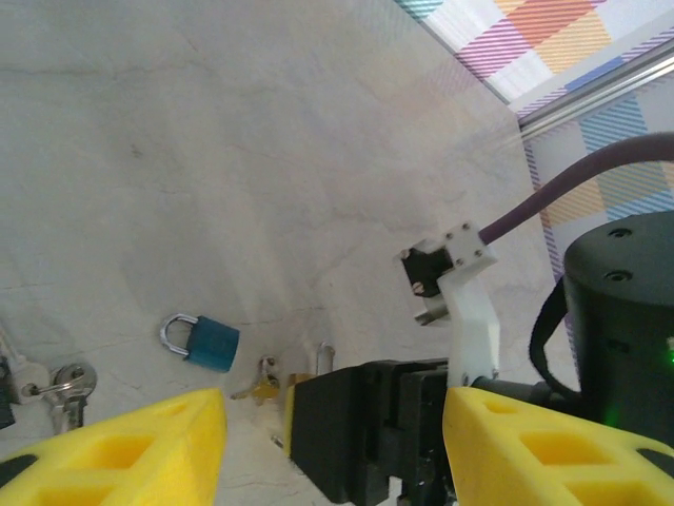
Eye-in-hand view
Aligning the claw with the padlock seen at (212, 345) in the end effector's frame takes 6.3 cm to the left and 6.6 cm down.
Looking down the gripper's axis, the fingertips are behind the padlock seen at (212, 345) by 10.6 cm.
